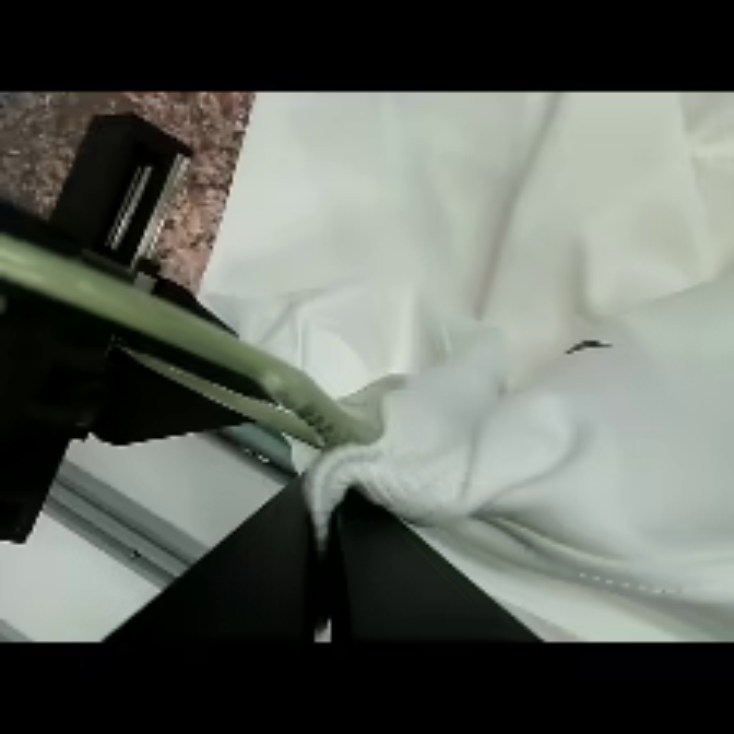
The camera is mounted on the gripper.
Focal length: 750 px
Query: Estimate the camera's range to the point at (x=624, y=214). Reply in plain English.
Result: The point at (x=624, y=214) appears at a camera distance of 15.2 inches.
Query: How far away does the point at (x=404, y=113) sit from the point where this was shot? Reply in plain English.
Result: The distance from the camera to the point at (x=404, y=113) is 18.5 inches.
Query: Which sits closer to the camera, the point at (x=683, y=270) or the point at (x=158, y=529), in this frame? Reply in plain English.
Result: In this photo, of the point at (x=683, y=270) and the point at (x=158, y=529), the one closer to the camera is the point at (x=683, y=270).
Query: Need the closer of the point at (x=93, y=558) and the point at (x=335, y=339) to the camera. Reply in plain English.
Result: Of the point at (x=335, y=339) and the point at (x=93, y=558), the one nearer the lens is the point at (x=335, y=339).
Query: how far away is the point at (x=214, y=460) from the camera in this shot
Reply in plain English.
Result: The camera is separated from the point at (x=214, y=460) by 19.3 inches.
